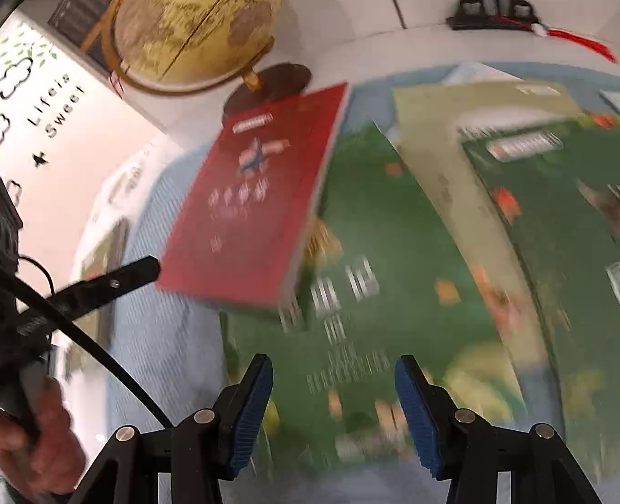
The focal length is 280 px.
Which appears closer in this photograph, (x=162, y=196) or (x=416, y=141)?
(x=416, y=141)

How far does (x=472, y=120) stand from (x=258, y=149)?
0.18m

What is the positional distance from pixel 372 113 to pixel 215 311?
0.21 metres

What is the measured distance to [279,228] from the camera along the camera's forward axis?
189 mm

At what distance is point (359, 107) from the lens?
0.751 ft

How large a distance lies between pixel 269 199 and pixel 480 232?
5.70 inches

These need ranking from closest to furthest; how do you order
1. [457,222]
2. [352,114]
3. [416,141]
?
[457,222] < [416,141] < [352,114]

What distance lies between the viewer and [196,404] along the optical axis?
0.600 ft

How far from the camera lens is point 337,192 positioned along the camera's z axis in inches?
7.50

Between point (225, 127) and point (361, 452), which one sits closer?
point (361, 452)

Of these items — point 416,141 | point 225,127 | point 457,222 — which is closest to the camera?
point 457,222

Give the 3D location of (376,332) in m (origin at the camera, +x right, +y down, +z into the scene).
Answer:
(0.035, 0.042, 0.142)

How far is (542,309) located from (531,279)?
0.02 metres

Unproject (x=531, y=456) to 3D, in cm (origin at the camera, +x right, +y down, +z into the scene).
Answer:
(6.0, 5.3, 4.3)

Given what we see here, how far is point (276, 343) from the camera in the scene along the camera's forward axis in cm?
16.9

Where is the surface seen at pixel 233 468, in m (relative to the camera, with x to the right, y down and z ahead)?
(-0.022, 0.057, 0.057)

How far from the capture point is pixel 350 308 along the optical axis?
15.5cm

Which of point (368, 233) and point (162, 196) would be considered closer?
point (368, 233)

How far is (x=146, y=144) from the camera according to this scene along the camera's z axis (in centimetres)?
52.6

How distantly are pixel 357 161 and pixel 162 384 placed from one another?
0.813ft

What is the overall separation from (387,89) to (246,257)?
199mm

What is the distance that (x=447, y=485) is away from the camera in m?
0.09

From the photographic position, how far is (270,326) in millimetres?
176
